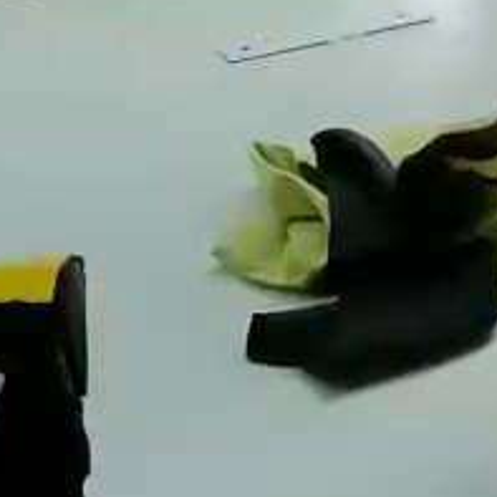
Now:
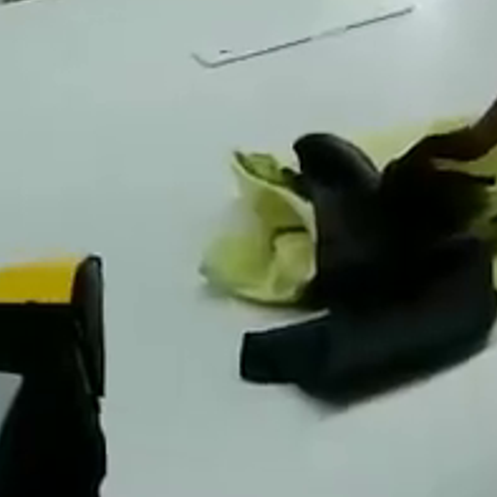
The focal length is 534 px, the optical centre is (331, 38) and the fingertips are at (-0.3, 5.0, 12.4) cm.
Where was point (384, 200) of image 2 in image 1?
[398, 195]
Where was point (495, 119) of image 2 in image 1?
out of view
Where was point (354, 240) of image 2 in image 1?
[366, 232]
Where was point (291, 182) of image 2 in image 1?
[307, 174]
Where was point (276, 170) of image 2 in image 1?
[293, 162]
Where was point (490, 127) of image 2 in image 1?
out of view
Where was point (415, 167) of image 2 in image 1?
[429, 164]
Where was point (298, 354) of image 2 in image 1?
[306, 338]
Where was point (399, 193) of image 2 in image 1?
[413, 189]
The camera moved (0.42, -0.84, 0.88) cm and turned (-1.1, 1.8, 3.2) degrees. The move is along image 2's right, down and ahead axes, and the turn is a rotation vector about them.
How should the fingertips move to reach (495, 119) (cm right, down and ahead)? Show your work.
Same point in image 1: out of view, so can't triangulate
Depth ≈ 29.2 cm
Right of the camera ≈ 9.3 cm
Down from the camera ≈ 4.6 cm
From the fingertips = (right, down, depth) - fingertips = (9.3, 4.6, 29.2) - (-0.3, 5.0, 12.4) = (9.6, -0.4, 16.8) cm
Between the fingers? no
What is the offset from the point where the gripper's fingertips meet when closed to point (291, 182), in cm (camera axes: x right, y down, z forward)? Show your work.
Same point in image 1: (307, 174)
Lens distortion: too large to triangulate
Depth ≈ 32.3 cm
Right of the camera ≈ -2.5 cm
Down from the camera ≈ 9.0 cm
From the fingertips = (right, down, depth) - fingertips = (-2.5, 9.0, 32.3) - (-0.3, 5.0, 12.4) = (-2.2, 4.0, 19.9) cm
Between the fingers? no
